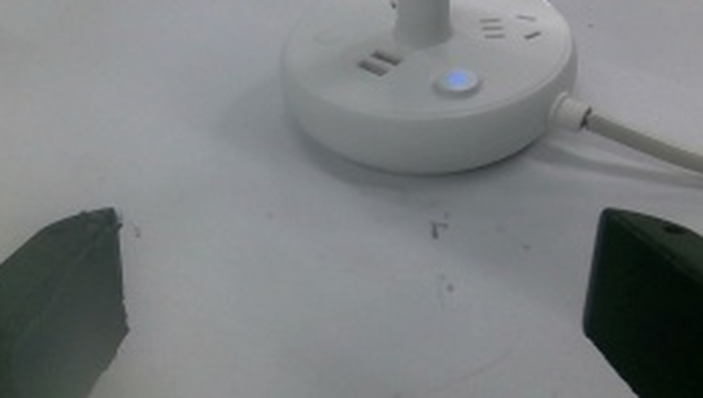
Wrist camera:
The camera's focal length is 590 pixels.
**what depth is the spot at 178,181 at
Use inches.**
Depth: 9.1 in.

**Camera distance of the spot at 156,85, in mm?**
Looks like 283 mm.

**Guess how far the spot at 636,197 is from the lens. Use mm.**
The spot at 636,197 sits about 212 mm away.

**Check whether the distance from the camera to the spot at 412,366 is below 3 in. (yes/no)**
No

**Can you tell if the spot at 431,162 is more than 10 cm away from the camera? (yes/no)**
Yes

